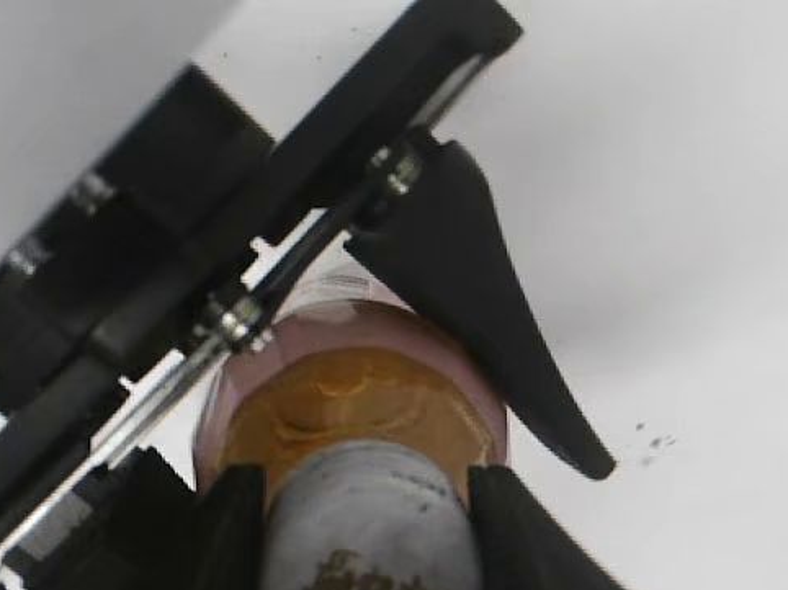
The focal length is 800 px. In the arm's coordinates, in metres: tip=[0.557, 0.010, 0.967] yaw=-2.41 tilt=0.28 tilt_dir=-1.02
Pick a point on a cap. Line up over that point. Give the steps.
Cap: at (370, 572)
Spot straight below the gripper: (370, 530)
Offset right in the picture ≈ -0.002 m
Offset up in the picture ≈ 0.004 m
Picture right, in the arm's axes = (cos(yaw), sin(yaw)) = (cos(-2.41), sin(-2.41)) = (-0.744, -0.668)
Picture up, in the arm's axes = (-sin(yaw), cos(yaw)) = (0.668, -0.744)
Move = offset right × picture right + offset up × picture up = -0.002 × (-0.744, -0.668) + 0.004 × (0.668, -0.744) = (0.004, -0.002) m
Goal = tip + move = (0.557, 0.010) + (0.004, -0.002) = (0.561, 0.008) m
Distance to move = √(0.004² + (-0.002)²) = 0.004 m
Already lined up (within 0.02 m)? 0.004 < 0.02, so yes
